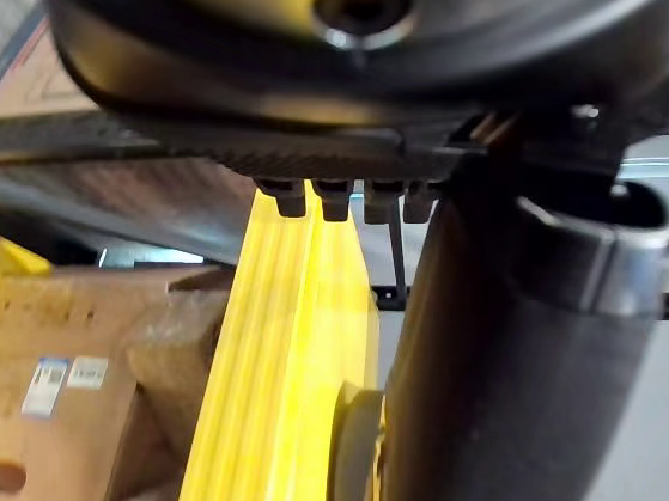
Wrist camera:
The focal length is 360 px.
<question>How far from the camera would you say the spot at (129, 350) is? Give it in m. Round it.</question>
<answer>0.37 m</answer>
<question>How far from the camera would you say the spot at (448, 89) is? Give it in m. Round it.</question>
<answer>0.05 m</answer>
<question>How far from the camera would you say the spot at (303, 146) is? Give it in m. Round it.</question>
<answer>0.06 m</answer>
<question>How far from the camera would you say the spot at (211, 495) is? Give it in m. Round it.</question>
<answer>0.18 m</answer>
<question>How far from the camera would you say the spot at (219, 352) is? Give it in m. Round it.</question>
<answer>0.21 m</answer>
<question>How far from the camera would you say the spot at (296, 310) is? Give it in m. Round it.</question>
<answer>0.21 m</answer>
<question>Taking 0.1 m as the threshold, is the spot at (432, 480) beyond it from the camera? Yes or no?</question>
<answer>No</answer>
